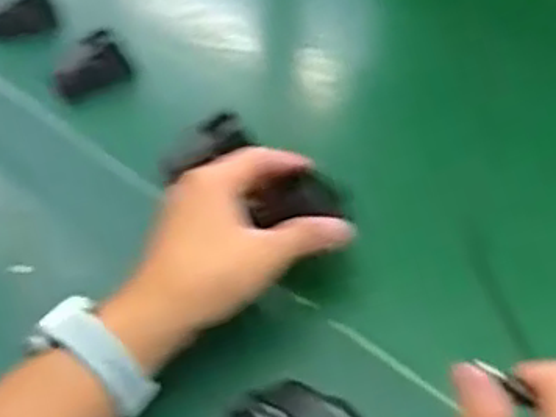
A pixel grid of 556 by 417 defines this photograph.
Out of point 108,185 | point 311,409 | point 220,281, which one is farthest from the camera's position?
point 108,185

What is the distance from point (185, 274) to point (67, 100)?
0.294 metres

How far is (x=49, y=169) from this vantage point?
27.70 inches

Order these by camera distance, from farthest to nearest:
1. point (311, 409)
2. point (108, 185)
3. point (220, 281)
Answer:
point (108, 185), point (220, 281), point (311, 409)

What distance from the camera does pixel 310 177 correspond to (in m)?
0.568

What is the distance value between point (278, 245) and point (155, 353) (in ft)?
0.307

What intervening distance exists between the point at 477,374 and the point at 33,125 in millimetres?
446

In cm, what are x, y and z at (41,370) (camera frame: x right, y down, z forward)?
(-12.2, 8.4, 46.5)

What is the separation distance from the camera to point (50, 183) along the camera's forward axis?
69.2cm

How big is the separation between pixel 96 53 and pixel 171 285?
12.09 inches

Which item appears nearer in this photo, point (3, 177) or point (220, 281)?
point (220, 281)

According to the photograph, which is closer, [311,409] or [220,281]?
[311,409]

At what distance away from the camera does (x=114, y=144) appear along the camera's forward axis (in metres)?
0.707

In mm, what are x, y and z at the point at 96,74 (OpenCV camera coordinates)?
(-149, -110, 745)

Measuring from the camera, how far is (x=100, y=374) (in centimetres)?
46.6

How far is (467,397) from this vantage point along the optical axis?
413 millimetres

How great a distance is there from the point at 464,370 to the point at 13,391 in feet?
0.737

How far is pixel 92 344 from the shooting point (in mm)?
473

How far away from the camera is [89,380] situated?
46.6 centimetres

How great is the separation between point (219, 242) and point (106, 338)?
3.36 inches

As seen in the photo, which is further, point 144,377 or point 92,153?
point 92,153

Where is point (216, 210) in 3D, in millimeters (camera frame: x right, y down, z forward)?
(-35, 1, 524)

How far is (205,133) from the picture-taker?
0.645 meters
